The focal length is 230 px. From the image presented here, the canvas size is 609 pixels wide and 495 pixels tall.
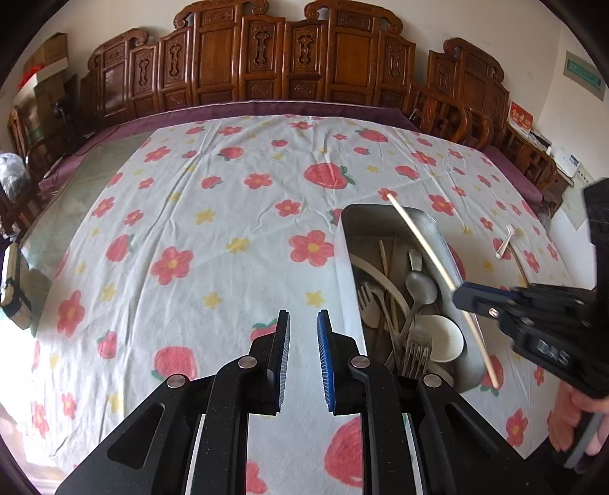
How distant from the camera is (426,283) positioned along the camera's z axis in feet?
0.79

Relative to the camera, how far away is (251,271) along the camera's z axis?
251 millimetres

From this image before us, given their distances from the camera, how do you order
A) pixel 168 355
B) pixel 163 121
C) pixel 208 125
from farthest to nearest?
pixel 163 121 > pixel 208 125 > pixel 168 355

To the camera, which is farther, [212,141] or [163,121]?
[163,121]

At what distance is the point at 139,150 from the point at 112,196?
187 millimetres

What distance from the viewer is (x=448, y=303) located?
0.22 meters

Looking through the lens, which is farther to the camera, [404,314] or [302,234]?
[302,234]

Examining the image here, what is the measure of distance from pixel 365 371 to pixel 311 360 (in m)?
0.14

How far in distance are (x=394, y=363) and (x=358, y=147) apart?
424 mm

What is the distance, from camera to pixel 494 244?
31.2 cm

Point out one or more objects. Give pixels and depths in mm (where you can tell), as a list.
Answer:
- chopstick (422, 240)
- tray (449, 263): 216 mm

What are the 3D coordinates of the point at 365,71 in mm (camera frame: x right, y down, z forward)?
(316, -964, 888)

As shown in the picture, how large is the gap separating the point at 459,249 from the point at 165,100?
145.8 cm

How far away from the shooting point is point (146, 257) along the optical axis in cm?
25.0

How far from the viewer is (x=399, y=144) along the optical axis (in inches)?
19.10

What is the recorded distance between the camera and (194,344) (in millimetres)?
197

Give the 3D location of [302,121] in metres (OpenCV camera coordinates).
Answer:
(-0.003, -0.346, 0.518)

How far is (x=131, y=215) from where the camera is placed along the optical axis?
29.3 cm
